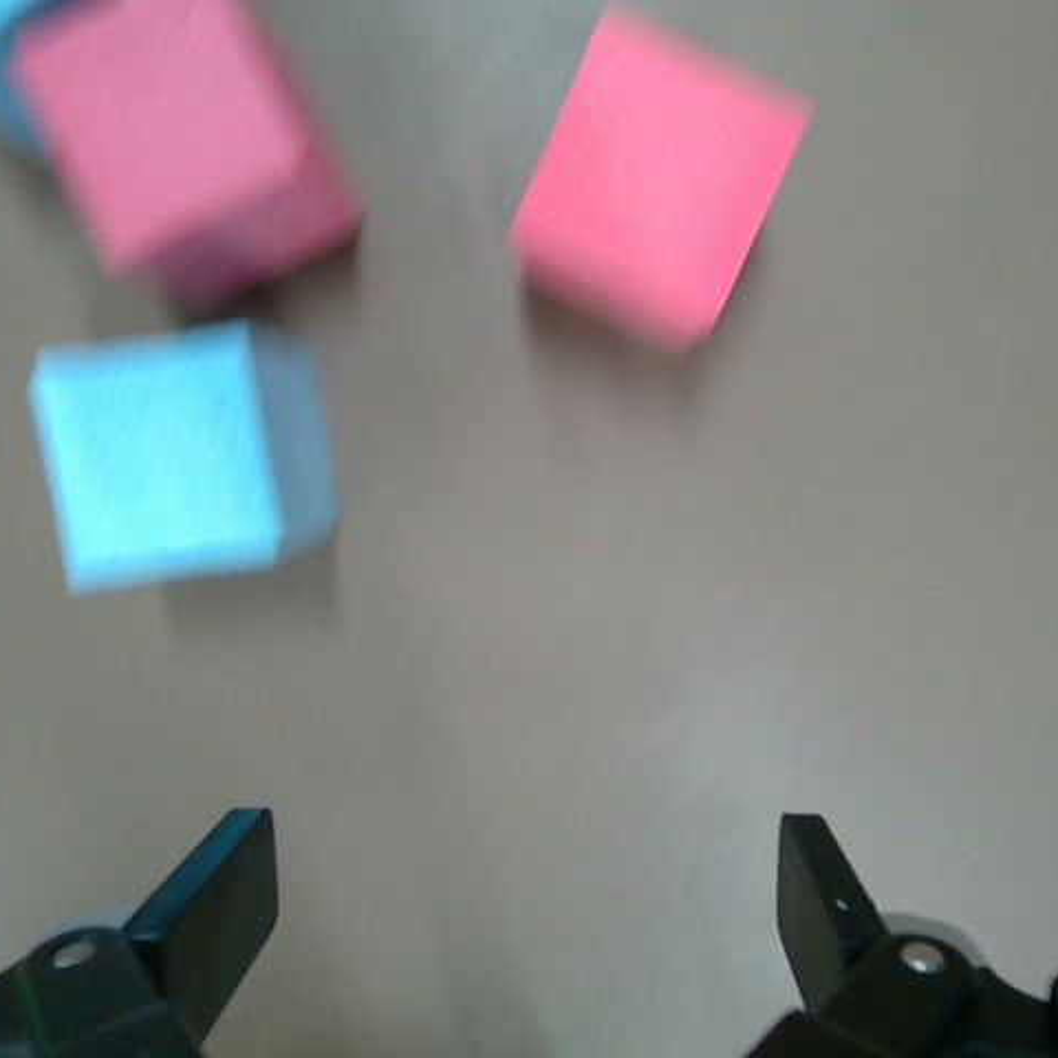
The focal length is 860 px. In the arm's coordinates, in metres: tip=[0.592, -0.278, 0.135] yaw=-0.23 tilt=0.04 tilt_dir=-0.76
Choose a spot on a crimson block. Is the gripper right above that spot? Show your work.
Crimson block: pixel (177, 137)
Spot straight below the gripper: (539, 670)
Offset right in the picture: about -0.092 m
Offset up in the picture: about 0.163 m
Picture right, in the arm's axes = (cos(yaw), sin(yaw)) = (cos(-0.23), sin(-0.23)) = (0.974, -0.228)
Picture up, in the arm's axes = (-sin(yaw), cos(yaw)) = (0.228, 0.974)
Move = offset right * picture right + offset up * picture up = -0.092 * (0.974, -0.228) + 0.163 * (0.228, 0.974) = (-0.052, 0.180) m
New position = tip + move = (0.592, -0.278) + (-0.052, 0.180) = (0.540, -0.098) m
Length of the move = sqrt((-0.052)^2 + 0.180^2) = 0.187 m
Lined up (within 0.02 m)? 0.187 >= 0.02, so no
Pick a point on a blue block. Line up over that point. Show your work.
Blue block: pixel (166, 455)
Spot straight below the gripper: (539, 670)
Offset right in the picture: about -0.100 m
Offset up in the picture: about 0.079 m
Picture right, in the arm's axes = (cos(yaw), sin(yaw)) = (cos(-0.23), sin(-0.23)) = (0.974, -0.228)
Picture up, in the arm's axes = (-sin(yaw), cos(yaw)) = (0.228, 0.974)
Move = offset right * picture right + offset up * picture up = -0.100 * (0.974, -0.228) + 0.079 * (0.228, 0.974) = (-0.079, 0.100) m
New position = tip + move = (0.592, -0.278) + (-0.079, 0.100) = (0.513, -0.178) m
Length of the move = sqrt((-0.079)^2 + 0.100^2) = 0.127 m
Lined up already (within 0.02 m)? 0.127 >= 0.02, so no
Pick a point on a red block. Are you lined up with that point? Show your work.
Red block: pixel (657, 173)
Spot straight below the gripper: (539, 670)
Offset right in the picture: about 0.035 m
Offset up in the picture: about 0.152 m
Picture right, in the arm's axes = (cos(yaw), sin(yaw)) = (cos(-0.23), sin(-0.23)) = (0.974, -0.228)
Picture up, in the arm's axes = (-sin(yaw), cos(yaw)) = (0.228, 0.974)
Move = offset right * picture right + offset up * picture up = 0.035 * (0.974, -0.228) + 0.152 * (0.228, 0.974) = (0.069, 0.140) m
New position = tip + move = (0.592, -0.278) + (0.069, 0.140) = (0.661, -0.138) m
Length of the move = sqrt(0.069^2 + 0.140^2) = 0.156 m
Lined up (within 0.02 m)? 0.156 >= 0.02, so no
